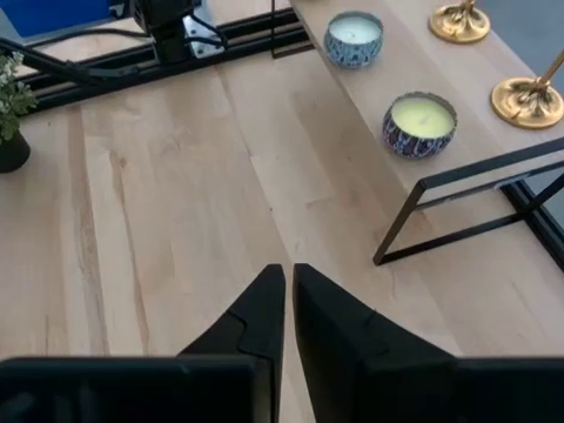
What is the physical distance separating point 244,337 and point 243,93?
0.60 meters

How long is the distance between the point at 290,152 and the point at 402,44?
19.9cm

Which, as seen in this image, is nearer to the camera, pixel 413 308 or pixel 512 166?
pixel 512 166

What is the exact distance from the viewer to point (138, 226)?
50.1cm

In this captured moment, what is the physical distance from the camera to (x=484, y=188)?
36.9 centimetres

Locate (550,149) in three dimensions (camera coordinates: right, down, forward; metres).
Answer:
(0.241, -0.056, 0.363)

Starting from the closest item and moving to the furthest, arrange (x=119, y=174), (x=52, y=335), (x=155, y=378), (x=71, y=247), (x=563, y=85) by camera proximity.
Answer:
(x=155, y=378) < (x=52, y=335) < (x=71, y=247) < (x=119, y=174) < (x=563, y=85)

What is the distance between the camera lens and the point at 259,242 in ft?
1.61

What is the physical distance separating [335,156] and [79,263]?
0.38 meters

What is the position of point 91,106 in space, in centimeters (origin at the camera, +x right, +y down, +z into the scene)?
(-32.0, -17.6, 60.8)

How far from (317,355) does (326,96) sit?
0.58 metres

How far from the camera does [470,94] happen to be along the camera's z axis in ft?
1.36

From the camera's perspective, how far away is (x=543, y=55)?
1868mm

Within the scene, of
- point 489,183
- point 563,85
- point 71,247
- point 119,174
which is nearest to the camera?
point 489,183

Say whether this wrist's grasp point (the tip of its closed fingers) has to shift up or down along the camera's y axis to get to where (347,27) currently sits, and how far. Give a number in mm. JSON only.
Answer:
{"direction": "up", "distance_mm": 221}

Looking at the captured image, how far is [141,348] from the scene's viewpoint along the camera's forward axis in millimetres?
424

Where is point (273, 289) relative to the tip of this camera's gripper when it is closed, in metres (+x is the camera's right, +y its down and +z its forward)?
(-0.003, -0.002, -0.024)

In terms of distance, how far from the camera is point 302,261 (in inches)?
18.91

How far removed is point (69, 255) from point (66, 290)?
1.91 inches

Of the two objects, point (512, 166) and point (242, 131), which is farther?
point (242, 131)

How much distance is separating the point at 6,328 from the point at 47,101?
14.55 inches

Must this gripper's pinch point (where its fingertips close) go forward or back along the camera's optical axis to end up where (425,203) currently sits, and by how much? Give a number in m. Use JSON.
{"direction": "forward", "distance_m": 0.244}

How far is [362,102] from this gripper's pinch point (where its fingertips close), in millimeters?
339

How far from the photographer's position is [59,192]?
52.6cm

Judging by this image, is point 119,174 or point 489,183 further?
point 119,174

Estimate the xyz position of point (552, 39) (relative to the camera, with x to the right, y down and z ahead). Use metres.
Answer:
(1.285, -0.822, 1.924)

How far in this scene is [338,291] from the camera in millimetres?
85
